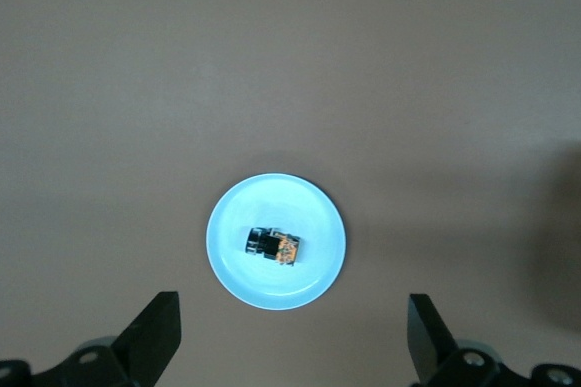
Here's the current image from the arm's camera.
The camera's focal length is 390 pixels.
Question: side-to-side offset of the plate at pixel [315, 214] from fingertips
Answer: Right: 0.006 m.

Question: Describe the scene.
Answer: A light blue plate sits on a plain greyish surface, holding a small black and orange-brown object. Two black gripper fingers reach in from the bottom corners, and there is a dark shadow at the right edge.

Question: gripper pushed 0.2 m where it points... still short of the point at pixel [273, 247]?
Answer: Yes.

Question: how far do I still have to push forward to be even with the plate at pixel [315, 214]
Answer: 0.360 m.

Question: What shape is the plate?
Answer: The plate is round.

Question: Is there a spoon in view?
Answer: No, there's no spoon.

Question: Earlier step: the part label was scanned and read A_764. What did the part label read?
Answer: The part label read A_764.

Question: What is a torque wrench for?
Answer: It tightens a bolt or nut to a set amount of torque.

